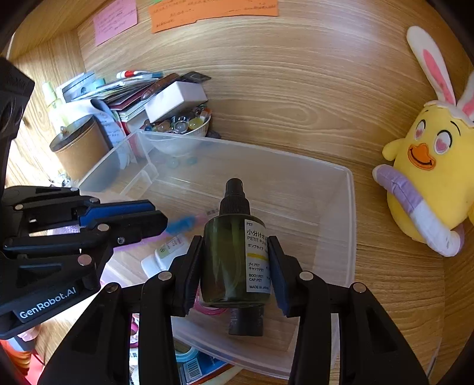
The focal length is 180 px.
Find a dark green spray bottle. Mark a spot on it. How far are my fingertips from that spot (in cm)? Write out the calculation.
Where the fingertips would meet: at (234, 247), depth ≈ 12.9 cm
Dark green spray bottle: at (236, 272), depth ≈ 8.4 cm
Forward = object depth - fingertip depth = 8.4 - 12.9 = -4.5 cm
Right of the fingertips ≈ 0.0 cm
Down from the fingertips ≈ 0.0 cm
Distance = √(forward² + right² + down²) = √((-4.5)² + 0.0² + 0.0²) = 4.5 cm
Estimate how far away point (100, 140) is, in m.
0.23
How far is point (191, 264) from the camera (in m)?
0.09
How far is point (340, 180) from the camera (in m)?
0.15
